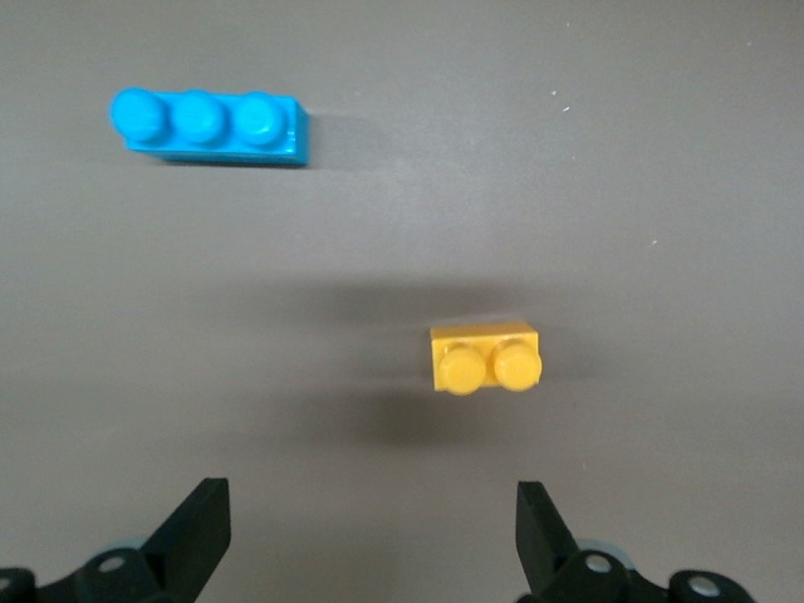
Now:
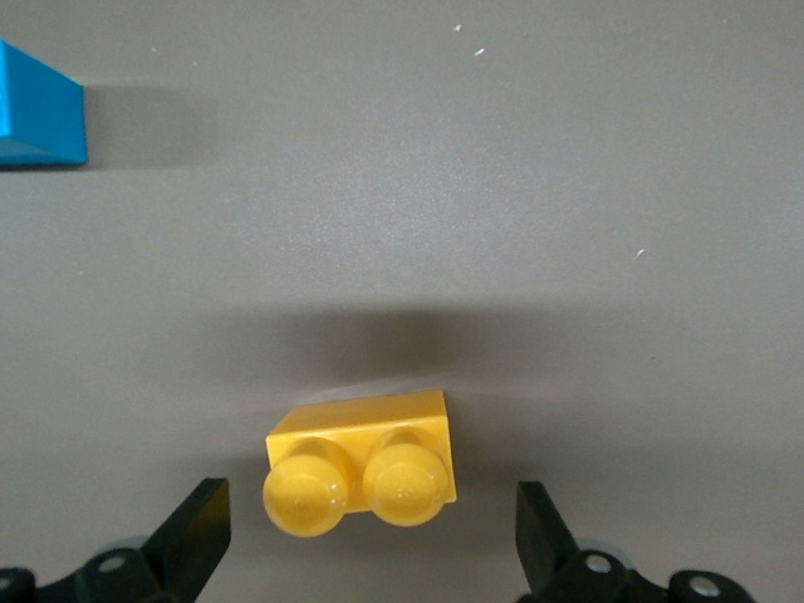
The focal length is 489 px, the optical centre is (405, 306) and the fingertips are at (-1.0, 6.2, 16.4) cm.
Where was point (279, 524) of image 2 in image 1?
[449, 386]
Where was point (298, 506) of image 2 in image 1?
[461, 376]
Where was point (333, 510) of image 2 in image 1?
[479, 379]
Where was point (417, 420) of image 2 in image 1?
[520, 334]
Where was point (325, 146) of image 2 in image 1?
[463, 164]
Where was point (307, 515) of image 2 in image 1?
[467, 381]
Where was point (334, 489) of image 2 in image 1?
[480, 368]
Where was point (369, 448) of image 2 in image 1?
[492, 348]
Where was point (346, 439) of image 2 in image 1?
[478, 343]
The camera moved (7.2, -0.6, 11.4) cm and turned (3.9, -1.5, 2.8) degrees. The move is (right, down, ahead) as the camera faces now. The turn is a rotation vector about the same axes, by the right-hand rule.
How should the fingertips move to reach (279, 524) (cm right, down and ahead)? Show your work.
In image 1: (449, 386)
Lens distortion: small
Corrected for the turn = (449, 386) rotated by (-3.9, 1.5, -2.8) degrees = (467, 418)
Disparity in x = 467 − 279 = 188 px
Pixels from centre = 467 − 405 = 62 px
Depth = (focal length × move right − pixels from centre × move ahead) ÷ disparity = (489 × 7.2 − 62 × 11.4) ÷ 188 = (3520.8 − 706.8) ÷ 188 = 2814 ÷ 188 = 15.0 cm
Right of the camera = (x − centre x) × depth ÷ focal length = (279 − 405) × 15.0 ÷ 489 = -3.9 cm
Down from the camera = (y − centre y) × depth ÷ focal length = (524 − 306) × 15.0 ÷ 489 = 6.7 cm
From the fingertips = (right, down, depth) − fingertips = (-3.9, 6.7, 15.0) − (-1.0, 6.2, 16.4) = (-2.9, 0.5, -1.4) cm
Would the fingertips close on that exact spot? maybe
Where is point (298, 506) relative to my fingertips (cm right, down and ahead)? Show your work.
In image 1: (461, 376)
Lens distortion: small
Corrected for the turn = (461, 376) rotated by (-3.9, 1.5, -2.8) degrees = (479, 407)
Disparity in x = 479 − 298 = 181 px
Pixels from centre = 479 − 405 = 74 px
Depth = (focal length × move right − pixels from centre × move ahead) ÷ disparity = (489 × 7.2 − 74 × 11.4) ÷ 181 = (3520.8 − 843.6) ÷ 181 = 2677.2 ÷ 181 = 14.8 cm
Right of the camera = (x − centre x) × depth ÷ focal length = (298 − 405) × 14.8 ÷ 489 = -3.2 cm
Down from the camera = (y − centre y) × depth ÷ focal length = (506 − 306) × 14.8 ÷ 489 = 6.1 cm
From the fingertips = (right, down, depth) − fingertips = (-3.2, 6.1, 14.8) − (-1.0, 6.2, 16.4) = (-2.2, -0.1, -1.6) cm
Would the fingertips close on that exact spot? maybe
